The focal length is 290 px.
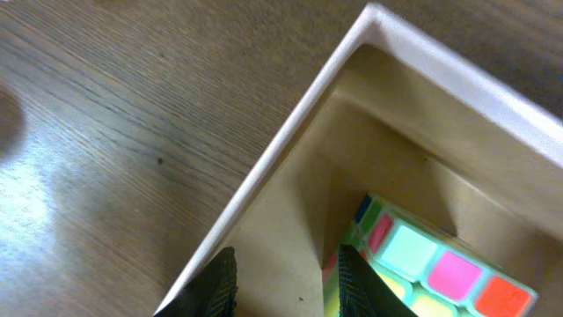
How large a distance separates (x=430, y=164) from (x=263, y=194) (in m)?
0.095

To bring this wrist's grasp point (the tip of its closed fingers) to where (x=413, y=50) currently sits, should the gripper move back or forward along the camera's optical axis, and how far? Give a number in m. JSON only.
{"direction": "back", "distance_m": 0.033}

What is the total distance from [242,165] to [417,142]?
0.326ft

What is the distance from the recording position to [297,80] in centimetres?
16.3

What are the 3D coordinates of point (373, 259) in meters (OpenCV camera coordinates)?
(0.035, 0.038, 0.106)

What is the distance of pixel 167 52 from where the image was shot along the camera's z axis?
169 millimetres

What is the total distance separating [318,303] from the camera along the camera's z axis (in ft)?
0.557

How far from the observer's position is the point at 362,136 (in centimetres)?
15.9

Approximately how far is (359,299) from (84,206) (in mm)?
185

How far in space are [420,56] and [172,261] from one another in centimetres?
17.7

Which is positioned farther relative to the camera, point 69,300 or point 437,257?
point 69,300

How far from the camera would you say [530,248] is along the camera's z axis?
154 mm

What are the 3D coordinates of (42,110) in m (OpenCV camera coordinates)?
(-0.151, -0.030, 0.180)

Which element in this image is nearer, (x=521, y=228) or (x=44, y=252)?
(x=521, y=228)

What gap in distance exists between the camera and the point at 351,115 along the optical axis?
0.159m

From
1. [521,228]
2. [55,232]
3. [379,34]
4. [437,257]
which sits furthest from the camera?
[55,232]

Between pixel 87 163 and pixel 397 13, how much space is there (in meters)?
0.205

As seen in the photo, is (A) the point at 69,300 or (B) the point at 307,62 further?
(A) the point at 69,300

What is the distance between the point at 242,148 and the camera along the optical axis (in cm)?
17.0

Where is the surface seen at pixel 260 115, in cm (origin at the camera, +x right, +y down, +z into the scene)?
(-1.1, -2.4, 16.7)

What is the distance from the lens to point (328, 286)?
0.155 metres

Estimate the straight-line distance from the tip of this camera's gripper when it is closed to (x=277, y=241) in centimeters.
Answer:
7.6

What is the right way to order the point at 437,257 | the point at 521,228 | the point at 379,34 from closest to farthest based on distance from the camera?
1. the point at 379,34
2. the point at 437,257
3. the point at 521,228

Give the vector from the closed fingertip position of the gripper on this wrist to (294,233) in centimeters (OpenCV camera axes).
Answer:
(0.9, 1.0, 7.3)

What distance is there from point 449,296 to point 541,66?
0.130 meters

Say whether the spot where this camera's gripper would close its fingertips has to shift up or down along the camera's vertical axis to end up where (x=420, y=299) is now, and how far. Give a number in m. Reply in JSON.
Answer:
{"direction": "down", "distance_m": 0.018}

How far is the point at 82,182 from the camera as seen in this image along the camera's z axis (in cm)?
18.2
